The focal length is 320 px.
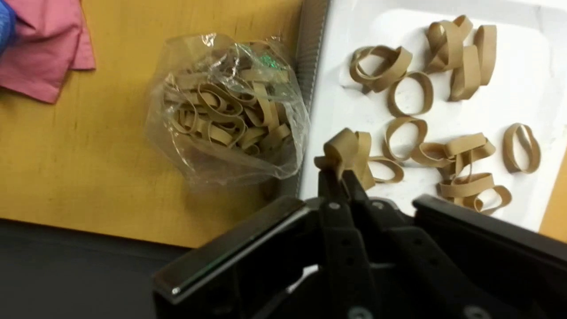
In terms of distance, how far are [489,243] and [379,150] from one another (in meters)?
0.236

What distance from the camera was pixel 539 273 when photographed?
0.095 metres

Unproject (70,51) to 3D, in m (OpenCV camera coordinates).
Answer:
(-0.283, -0.145, 0.434)

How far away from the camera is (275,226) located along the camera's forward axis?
11.3 centimetres

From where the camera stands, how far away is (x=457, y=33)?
287 millimetres

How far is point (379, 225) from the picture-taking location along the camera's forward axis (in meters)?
0.113

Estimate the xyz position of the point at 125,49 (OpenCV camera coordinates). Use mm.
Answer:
(-218, -153, 450)

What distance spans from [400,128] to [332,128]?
7.1cm

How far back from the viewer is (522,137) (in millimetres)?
338

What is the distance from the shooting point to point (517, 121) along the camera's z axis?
0.337 m

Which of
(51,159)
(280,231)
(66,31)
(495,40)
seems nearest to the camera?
(280,231)

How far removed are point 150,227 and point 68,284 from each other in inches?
5.41

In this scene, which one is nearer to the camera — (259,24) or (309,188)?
(309,188)

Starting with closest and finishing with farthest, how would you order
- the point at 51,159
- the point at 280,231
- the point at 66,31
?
the point at 280,231, the point at 66,31, the point at 51,159

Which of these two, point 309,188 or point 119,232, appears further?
point 119,232

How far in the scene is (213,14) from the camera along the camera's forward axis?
445 millimetres

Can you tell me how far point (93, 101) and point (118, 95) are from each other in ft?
0.120

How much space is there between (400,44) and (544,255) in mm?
262

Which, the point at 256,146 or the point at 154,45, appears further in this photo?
the point at 154,45

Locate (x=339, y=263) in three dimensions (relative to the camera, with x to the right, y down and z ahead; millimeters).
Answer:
(15, 28, 88)

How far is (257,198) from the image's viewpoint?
0.507 metres

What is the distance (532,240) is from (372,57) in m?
0.241

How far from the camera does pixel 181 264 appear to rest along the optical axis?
3.71 inches
